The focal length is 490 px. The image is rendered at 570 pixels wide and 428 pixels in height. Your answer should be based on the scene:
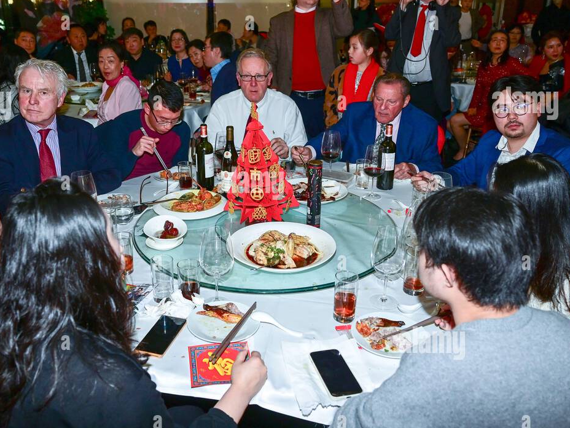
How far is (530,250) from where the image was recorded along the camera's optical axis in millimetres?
1243

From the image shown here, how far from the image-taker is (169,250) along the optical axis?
2001 millimetres

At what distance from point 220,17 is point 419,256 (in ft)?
30.9

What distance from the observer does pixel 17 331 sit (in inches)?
43.1

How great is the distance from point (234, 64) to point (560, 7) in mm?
6563

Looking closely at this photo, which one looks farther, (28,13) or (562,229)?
(28,13)

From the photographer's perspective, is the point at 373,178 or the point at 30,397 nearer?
the point at 30,397

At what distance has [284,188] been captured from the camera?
2.28 m

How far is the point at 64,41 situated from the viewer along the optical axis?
7.32 m

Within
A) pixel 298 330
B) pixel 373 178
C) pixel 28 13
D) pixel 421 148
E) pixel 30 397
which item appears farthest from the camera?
pixel 28 13

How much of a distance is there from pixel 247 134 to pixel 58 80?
1.29m

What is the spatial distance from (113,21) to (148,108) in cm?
739

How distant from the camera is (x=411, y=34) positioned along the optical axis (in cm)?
492

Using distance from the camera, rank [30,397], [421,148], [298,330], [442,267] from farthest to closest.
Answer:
[421,148], [298,330], [442,267], [30,397]

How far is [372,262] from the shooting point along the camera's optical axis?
1902 millimetres

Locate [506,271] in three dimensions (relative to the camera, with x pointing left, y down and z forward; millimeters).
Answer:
(-522, 136, 1196)

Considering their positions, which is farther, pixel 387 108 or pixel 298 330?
pixel 387 108

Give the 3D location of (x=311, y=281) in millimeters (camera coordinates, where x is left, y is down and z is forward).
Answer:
(-95, 250, 1828)

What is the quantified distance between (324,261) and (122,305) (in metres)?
0.88

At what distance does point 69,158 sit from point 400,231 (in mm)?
1939

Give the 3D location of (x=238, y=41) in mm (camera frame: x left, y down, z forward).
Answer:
(758, -2794, 7866)

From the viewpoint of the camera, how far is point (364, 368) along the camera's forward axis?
149 centimetres

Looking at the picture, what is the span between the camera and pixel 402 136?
3.46m
